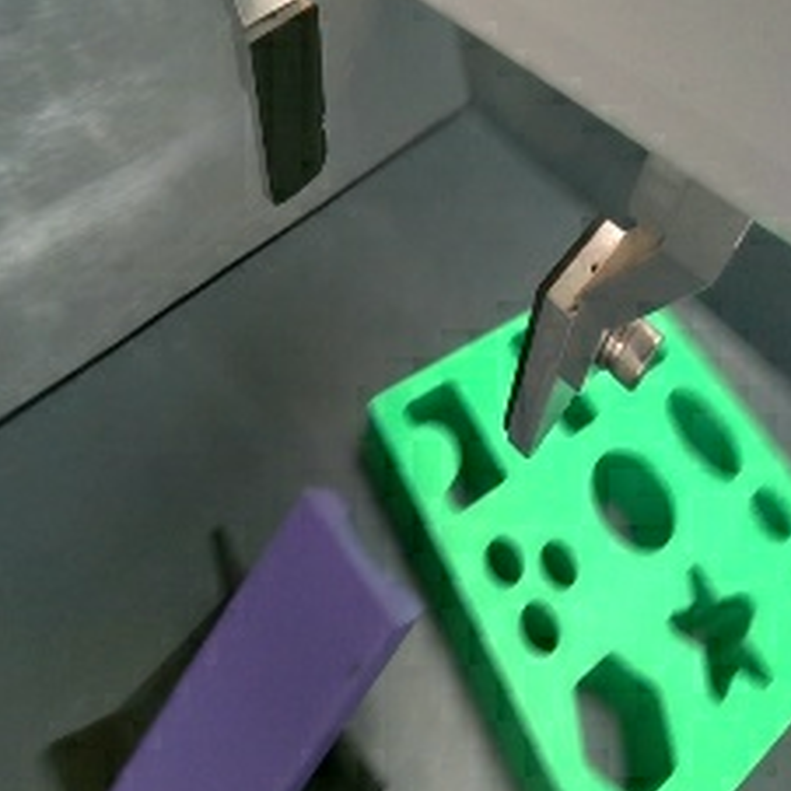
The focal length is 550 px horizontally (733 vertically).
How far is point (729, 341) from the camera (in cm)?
46.7
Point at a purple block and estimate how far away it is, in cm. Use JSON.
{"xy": [313, 628], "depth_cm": 21.8}
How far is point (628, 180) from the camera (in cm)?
49.1
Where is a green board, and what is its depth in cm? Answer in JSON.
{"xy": [659, 568], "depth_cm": 31.1}
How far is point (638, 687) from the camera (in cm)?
29.1
